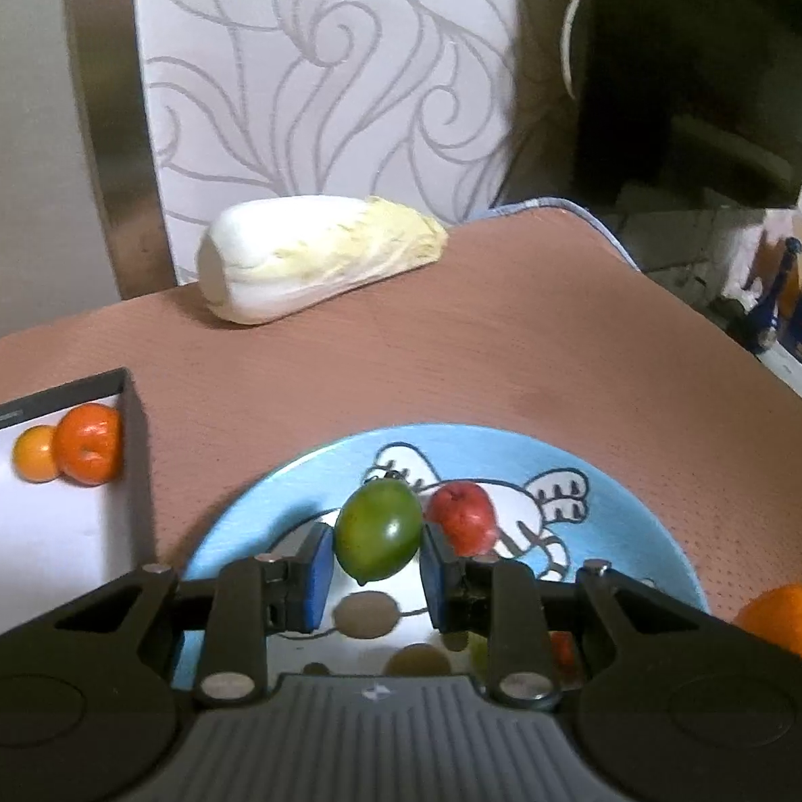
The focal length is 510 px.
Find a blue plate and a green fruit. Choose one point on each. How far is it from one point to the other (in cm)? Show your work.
Blue plate: pixel (561, 513), depth ≈ 21.6 cm
Green fruit: pixel (377, 532), depth ≈ 14.5 cm
Offset across the image ≈ 8.3 cm
Depth offset = 21.6 − 14.5 = 7.1 cm
Distance = √(offset across the image² + depth offset²) = √(8.3² + 7.1²) = 10.9 cm
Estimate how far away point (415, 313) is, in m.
0.36
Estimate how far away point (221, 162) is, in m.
0.43
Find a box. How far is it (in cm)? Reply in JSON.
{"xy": [50, 532], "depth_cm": 21.5}
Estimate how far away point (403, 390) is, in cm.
29.8
